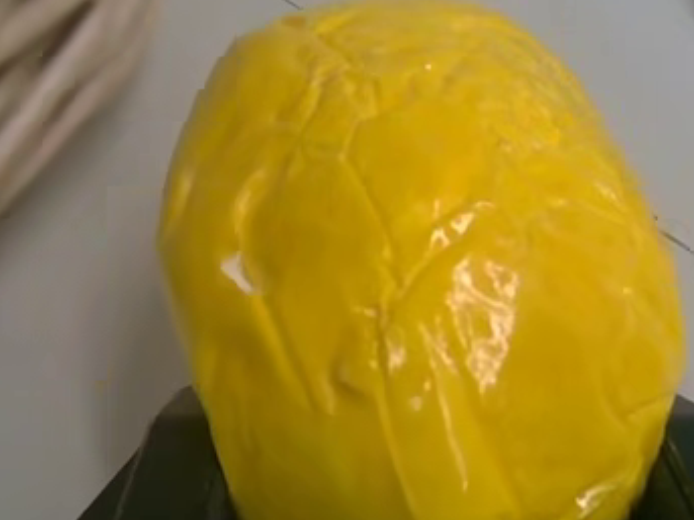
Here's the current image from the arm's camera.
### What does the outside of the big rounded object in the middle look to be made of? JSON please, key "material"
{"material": "shiny, wrinkled plastic wrap or tape"}

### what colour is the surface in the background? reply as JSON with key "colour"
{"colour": "light grey"}

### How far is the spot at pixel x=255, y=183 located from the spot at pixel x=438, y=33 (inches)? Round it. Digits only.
1

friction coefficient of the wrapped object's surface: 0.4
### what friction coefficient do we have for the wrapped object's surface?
It's 0.4

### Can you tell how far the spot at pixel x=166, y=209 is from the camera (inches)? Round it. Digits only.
3

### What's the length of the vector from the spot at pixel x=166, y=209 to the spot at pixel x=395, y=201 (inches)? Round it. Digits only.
1

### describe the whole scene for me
A glossy, wrinkled yellow rounded object fills most of the view, with dark parts, probably the gripper's, showing on either side at the bottom. Behind it is a plain light grey surface with a thin dark line. A blurry bundle of pale strands pokes in at the top left.

